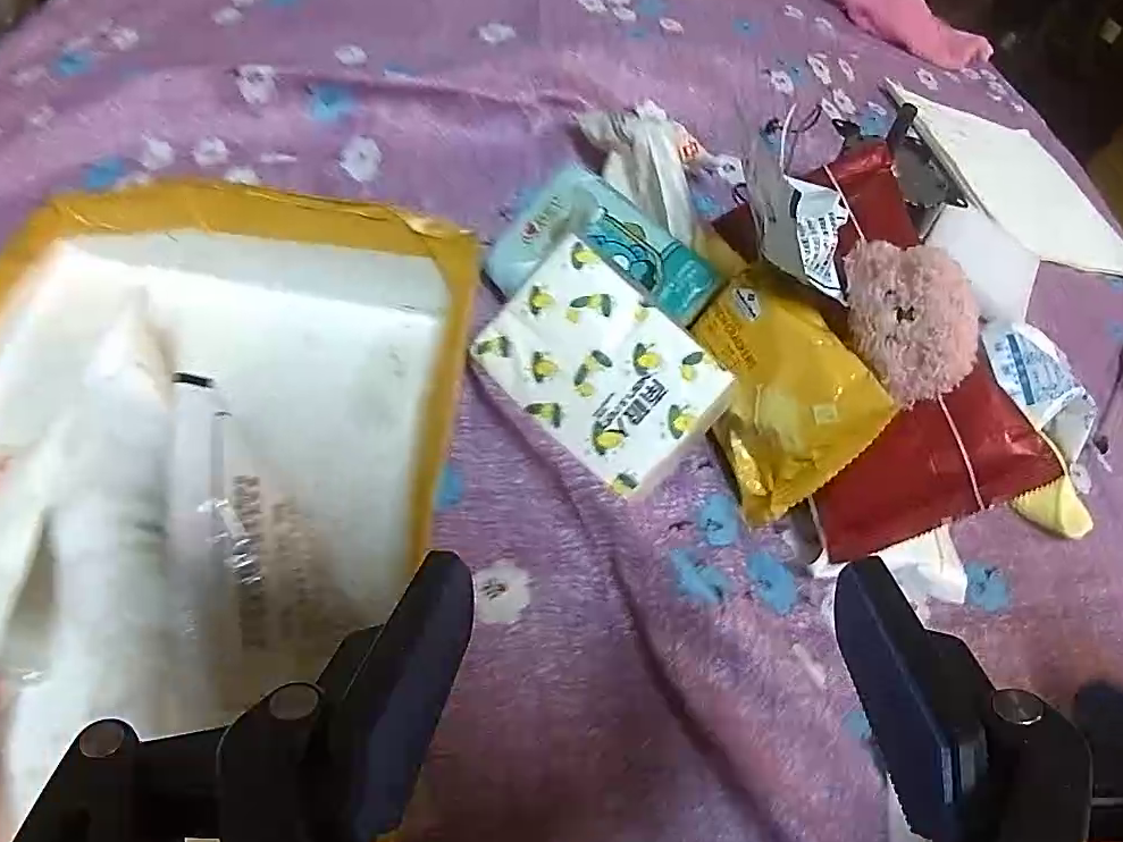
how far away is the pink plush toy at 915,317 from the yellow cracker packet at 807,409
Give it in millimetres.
44 millimetres
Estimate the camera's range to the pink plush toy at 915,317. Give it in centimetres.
20.3 centimetres
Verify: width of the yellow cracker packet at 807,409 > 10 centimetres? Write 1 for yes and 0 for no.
0
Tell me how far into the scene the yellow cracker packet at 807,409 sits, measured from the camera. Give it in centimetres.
21.0 centimetres
